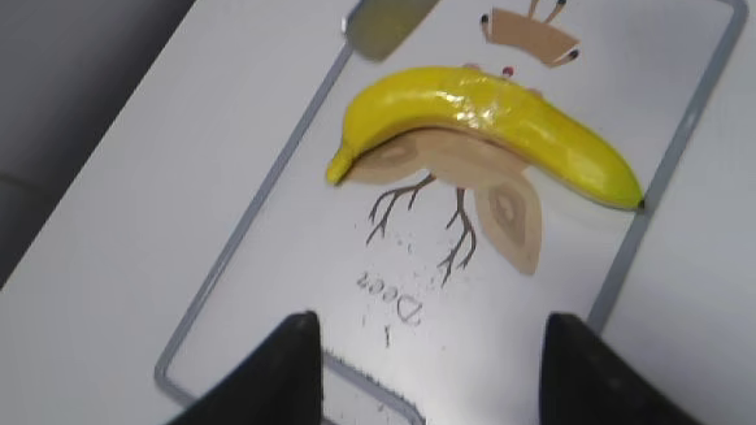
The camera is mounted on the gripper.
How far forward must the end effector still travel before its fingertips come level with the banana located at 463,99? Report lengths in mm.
255 mm
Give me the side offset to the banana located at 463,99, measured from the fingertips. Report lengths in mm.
right 22 mm
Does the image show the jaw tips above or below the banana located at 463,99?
below
